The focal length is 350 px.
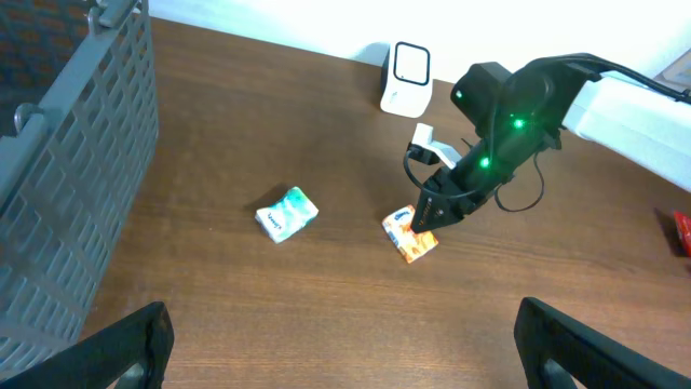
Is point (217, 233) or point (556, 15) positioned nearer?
point (217, 233)

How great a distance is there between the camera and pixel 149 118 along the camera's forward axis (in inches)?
17.19

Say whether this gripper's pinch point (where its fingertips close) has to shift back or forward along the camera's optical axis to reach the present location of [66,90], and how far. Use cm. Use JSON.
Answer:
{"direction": "forward", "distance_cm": 14.1}

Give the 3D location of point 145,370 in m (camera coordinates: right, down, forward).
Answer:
(-0.049, 0.042, 0.084)

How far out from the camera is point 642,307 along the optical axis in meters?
0.609

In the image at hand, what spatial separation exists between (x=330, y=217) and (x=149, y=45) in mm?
318

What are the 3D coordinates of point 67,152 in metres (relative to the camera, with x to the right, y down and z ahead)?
(-0.207, -0.031, 0.256)

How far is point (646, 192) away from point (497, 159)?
2.003 feet

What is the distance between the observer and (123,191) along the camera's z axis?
407mm

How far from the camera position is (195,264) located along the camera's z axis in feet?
1.487

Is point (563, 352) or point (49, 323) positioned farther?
point (49, 323)

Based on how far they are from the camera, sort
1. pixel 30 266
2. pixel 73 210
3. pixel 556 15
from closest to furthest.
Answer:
pixel 30 266, pixel 73 210, pixel 556 15

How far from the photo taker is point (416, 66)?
0.665 m

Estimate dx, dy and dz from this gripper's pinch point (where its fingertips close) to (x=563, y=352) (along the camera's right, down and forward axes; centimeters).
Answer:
(4.8, 0.1, -1.9)

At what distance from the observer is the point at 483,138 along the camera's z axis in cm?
42.5

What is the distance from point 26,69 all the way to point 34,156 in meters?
0.394

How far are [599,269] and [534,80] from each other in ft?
1.491

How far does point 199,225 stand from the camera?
0.480 m

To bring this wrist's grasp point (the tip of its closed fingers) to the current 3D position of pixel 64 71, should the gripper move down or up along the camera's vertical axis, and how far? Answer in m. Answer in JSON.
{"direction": "up", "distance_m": 0.119}

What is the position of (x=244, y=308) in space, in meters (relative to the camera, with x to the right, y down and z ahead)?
(-0.129, 0.143, 0.442)

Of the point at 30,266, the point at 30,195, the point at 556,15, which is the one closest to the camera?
the point at 30,195

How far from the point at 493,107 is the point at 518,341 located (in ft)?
1.192

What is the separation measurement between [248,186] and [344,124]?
219mm

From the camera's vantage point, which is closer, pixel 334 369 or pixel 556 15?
pixel 334 369

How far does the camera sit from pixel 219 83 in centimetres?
61.8

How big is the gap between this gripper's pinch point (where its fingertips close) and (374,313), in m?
0.409

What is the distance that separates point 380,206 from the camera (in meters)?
0.573
